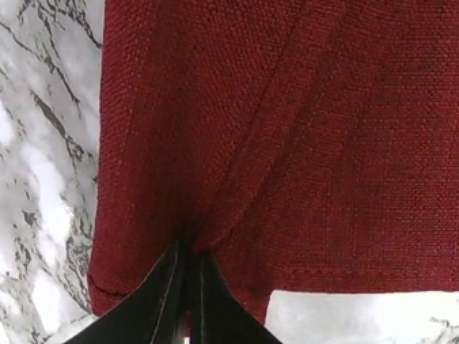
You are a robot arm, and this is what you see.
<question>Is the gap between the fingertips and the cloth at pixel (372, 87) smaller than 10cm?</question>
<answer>Yes</answer>
